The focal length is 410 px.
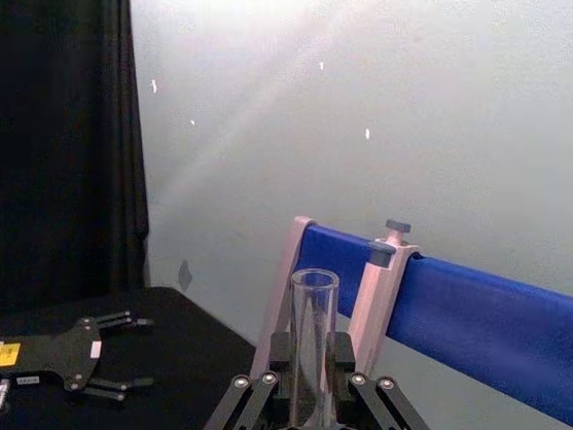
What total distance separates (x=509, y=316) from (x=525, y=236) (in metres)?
0.129

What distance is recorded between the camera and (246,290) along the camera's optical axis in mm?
706

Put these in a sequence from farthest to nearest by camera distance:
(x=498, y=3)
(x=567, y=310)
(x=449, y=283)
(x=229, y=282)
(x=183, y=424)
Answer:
(x=229, y=282) > (x=183, y=424) > (x=498, y=3) > (x=449, y=283) > (x=567, y=310)

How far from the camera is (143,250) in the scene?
3.416ft

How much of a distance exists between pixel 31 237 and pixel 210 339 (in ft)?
1.619

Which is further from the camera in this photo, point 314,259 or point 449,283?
point 314,259

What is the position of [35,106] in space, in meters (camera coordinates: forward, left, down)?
(0.856, 0.530, -0.230)

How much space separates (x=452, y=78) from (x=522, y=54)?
6.3 centimetres

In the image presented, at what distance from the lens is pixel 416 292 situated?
0.301m

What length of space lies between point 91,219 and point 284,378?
951 millimetres

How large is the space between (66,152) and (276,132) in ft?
1.863

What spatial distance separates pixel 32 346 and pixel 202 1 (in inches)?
24.39

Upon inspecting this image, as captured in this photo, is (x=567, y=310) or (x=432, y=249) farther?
(x=432, y=249)

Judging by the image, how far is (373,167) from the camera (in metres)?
0.472

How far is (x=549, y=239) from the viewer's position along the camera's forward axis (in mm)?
334

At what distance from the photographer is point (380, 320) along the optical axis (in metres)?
0.300

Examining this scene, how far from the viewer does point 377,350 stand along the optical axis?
0.999ft

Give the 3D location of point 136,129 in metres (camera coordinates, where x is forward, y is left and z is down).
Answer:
(0.988, 0.365, -0.209)

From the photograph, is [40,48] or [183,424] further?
[40,48]

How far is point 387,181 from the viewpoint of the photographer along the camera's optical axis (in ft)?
1.504

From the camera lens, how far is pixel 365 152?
1.573 ft

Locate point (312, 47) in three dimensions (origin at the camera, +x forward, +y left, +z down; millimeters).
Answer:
(530, -34, -219)

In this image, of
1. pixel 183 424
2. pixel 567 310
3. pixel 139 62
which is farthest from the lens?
pixel 139 62
